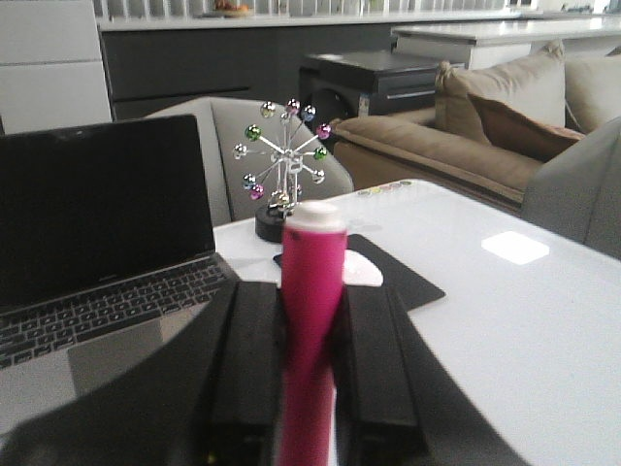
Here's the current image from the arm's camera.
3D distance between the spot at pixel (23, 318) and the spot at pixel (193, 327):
22.8 in
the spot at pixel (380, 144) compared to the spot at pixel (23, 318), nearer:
The spot at pixel (23, 318)
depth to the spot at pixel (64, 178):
23.1 in
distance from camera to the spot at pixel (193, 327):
3.6 in
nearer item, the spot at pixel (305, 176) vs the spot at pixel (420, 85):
The spot at pixel (305, 176)
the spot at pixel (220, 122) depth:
39.4 in
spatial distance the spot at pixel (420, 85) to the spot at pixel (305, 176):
48.3 in
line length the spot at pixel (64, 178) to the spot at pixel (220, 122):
17.8 in
